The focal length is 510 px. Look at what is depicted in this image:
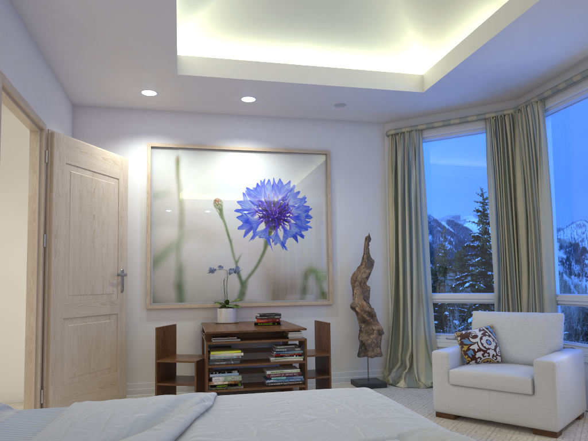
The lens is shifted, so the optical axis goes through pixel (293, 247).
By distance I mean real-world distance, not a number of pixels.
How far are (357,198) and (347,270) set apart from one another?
708 millimetres

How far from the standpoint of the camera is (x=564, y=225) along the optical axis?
13.0ft

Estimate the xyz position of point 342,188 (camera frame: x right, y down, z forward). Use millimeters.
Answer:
(467, -575, 4889)

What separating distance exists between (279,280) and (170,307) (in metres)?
1.00

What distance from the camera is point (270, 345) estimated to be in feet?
15.2

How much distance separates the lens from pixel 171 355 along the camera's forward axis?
13.7ft

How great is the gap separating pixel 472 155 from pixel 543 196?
838 millimetres

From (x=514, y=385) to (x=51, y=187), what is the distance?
130 inches

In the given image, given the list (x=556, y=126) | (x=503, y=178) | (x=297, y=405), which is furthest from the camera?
(x=503, y=178)

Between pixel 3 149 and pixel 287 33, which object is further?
pixel 3 149

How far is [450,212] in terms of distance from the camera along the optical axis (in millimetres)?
4731

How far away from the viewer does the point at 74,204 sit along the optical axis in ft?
12.1

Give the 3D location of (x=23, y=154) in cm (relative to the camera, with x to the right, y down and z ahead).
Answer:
(-228, -78, 429)

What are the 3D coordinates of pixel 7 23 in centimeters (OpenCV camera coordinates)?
(-154, -121, 274)

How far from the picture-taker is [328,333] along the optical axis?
413 centimetres

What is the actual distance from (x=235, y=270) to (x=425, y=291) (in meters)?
1.74

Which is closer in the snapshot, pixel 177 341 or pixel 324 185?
pixel 177 341

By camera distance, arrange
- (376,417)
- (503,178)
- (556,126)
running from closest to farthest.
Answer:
(376,417) < (556,126) < (503,178)

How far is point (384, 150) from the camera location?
501 centimetres

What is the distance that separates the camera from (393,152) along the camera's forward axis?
4928 mm

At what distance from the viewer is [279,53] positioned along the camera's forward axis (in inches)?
159

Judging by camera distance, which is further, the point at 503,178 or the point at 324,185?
the point at 324,185

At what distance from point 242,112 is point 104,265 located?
1827 millimetres
